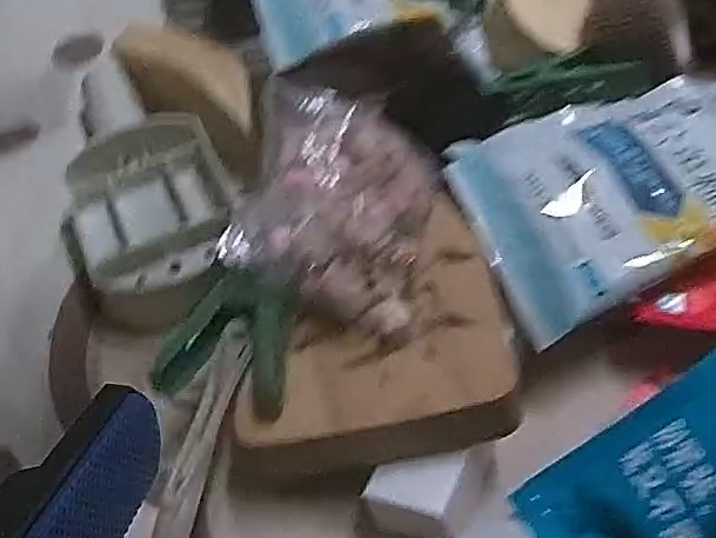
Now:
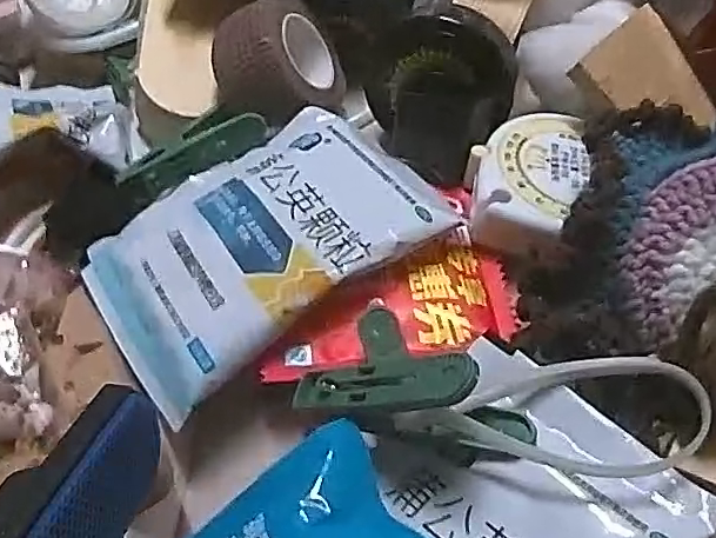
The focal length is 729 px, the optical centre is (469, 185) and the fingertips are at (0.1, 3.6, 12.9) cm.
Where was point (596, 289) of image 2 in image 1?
out of view
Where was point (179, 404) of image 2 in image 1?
[555, 322]
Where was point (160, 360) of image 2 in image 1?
[537, 276]
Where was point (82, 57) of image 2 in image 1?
out of view
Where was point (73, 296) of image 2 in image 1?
[437, 189]
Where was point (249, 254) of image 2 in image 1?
[642, 196]
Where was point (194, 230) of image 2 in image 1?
[585, 158]
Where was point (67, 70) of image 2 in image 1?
out of view
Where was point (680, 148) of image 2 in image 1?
out of view
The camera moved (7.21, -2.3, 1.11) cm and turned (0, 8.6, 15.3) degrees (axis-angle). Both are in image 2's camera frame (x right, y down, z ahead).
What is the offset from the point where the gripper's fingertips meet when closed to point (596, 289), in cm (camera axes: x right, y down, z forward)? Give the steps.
Same point in image 1: out of view, so can't triangulate
Estimated depth ≈ 17.0 cm
Right of the camera = (x - centre x) × depth / focal length = (596 - 469) × 17.0 / 729 = 3.0 cm
Down from the camera = (y - centre y) × depth / focal length = (289 - 185) × 17.0 / 729 = 2.4 cm
Offset = (right, down, depth) - fingertips = (3.0, 2.4, 17.0) - (0.1, 3.6, 12.9) = (2.9, -1.2, 4.1) cm
Between the fingers? no
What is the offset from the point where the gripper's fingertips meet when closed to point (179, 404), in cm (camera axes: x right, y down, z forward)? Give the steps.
Same point in image 1: (555, 322)
Lens distortion: too large to triangulate
Estimated depth ≈ 15.8 cm
Right of the camera ≈ -6.9 cm
Down from the camera ≈ 5.2 cm
Offset = (right, down, depth) - fingertips = (-6.9, 5.2, 15.8) - (0.1, 3.6, 12.9) = (-7.0, 1.6, 2.9) cm
Between the fingers? no
